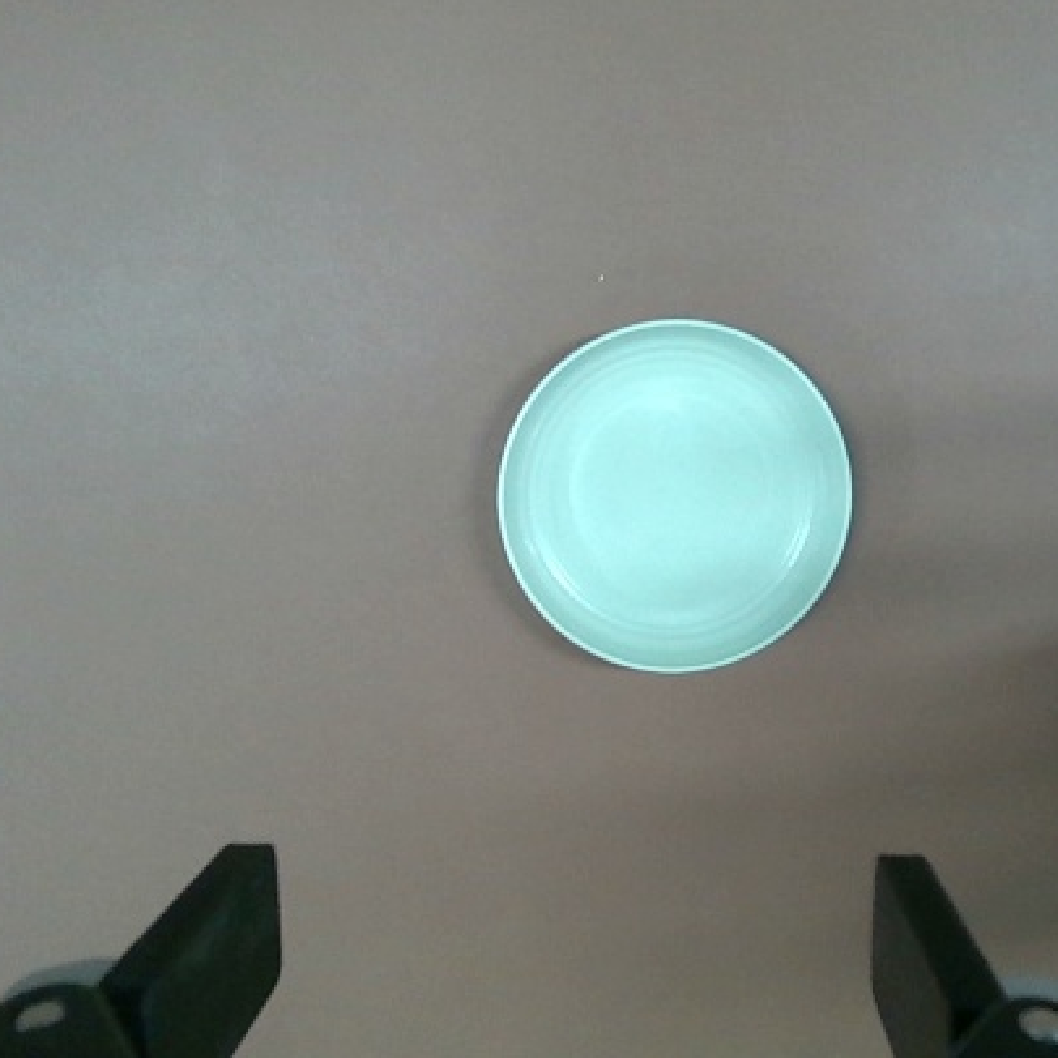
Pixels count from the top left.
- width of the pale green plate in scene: 18.5 cm
